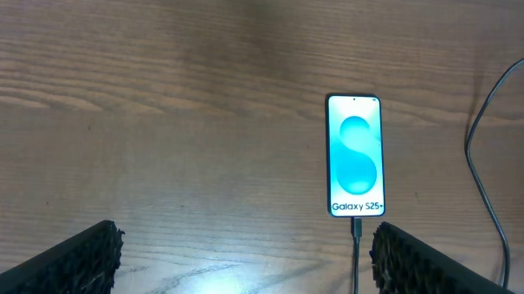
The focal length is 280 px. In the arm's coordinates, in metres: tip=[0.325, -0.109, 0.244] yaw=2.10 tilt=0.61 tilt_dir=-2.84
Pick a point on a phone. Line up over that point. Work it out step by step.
Phone: at (353, 109)
Going straight down, the gripper lands at: (214, 194)
Error right in the image ≈ 0.176 m
Error up in the image ≈ 0.111 m
Image right, in the arm's axes = (cos(yaw), sin(yaw)) = (cos(2.10), sin(2.10)) = (-0.505, 0.863)
Image up, in the arm's axes = (-sin(yaw), cos(yaw)) = (-0.863, -0.505)
Move = error right × image right + error up × image up = 0.176 × (-0.505, 0.863) + 0.111 × (-0.863, -0.505) = (-0.185, 0.096) m
New position = tip + move = (0.325, -0.109) + (-0.185, 0.096) = (0.140, -0.013) m
Distance to move = √((-0.185)² + 0.096²) = 0.208 m
Lined up before the move (within 0.02 m)? 0.208 ≥ 0.02, so no
